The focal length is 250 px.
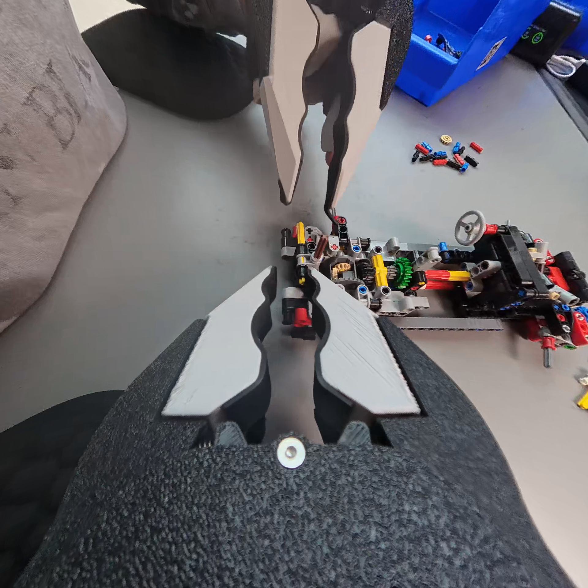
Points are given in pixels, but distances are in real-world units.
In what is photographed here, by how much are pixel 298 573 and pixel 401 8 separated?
23.9 cm

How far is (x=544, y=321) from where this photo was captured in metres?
0.180

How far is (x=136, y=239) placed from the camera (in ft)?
0.607

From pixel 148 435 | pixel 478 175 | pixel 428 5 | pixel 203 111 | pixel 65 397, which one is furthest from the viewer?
pixel 428 5

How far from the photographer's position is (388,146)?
0.272 metres

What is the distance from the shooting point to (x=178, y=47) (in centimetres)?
26.1

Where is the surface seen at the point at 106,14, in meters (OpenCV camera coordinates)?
(-0.228, -0.340, 0.300)

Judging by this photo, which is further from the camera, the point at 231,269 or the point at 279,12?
the point at 231,269

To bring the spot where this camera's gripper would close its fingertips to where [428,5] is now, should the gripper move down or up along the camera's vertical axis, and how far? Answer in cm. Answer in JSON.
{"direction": "up", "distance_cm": 49.5}

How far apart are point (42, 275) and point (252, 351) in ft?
0.557

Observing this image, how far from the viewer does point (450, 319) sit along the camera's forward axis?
175 millimetres

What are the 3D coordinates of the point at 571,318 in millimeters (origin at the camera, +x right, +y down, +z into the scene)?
(194, 17, 172)

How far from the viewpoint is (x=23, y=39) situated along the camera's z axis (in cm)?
13.8

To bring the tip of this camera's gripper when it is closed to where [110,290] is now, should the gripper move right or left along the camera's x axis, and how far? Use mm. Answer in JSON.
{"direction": "left", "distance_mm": 124}

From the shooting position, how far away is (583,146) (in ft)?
1.073

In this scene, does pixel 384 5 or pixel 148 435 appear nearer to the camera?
pixel 148 435

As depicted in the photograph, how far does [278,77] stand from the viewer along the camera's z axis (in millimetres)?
133

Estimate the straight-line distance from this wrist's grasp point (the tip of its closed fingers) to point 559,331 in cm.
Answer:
18.8

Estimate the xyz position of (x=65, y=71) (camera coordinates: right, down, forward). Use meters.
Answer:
(-0.151, -0.147, 0.163)

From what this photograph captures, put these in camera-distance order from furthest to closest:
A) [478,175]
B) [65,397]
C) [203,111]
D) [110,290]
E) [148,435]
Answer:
[478,175], [203,111], [110,290], [65,397], [148,435]

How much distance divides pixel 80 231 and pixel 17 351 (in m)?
0.088

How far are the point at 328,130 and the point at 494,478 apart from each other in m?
0.210

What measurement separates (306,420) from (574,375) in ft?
0.686

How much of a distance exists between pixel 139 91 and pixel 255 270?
22.6 cm

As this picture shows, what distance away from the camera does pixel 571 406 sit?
0.579 feet

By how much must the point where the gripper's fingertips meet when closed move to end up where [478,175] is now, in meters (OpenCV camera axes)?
(0.203, -0.117, 0.120)
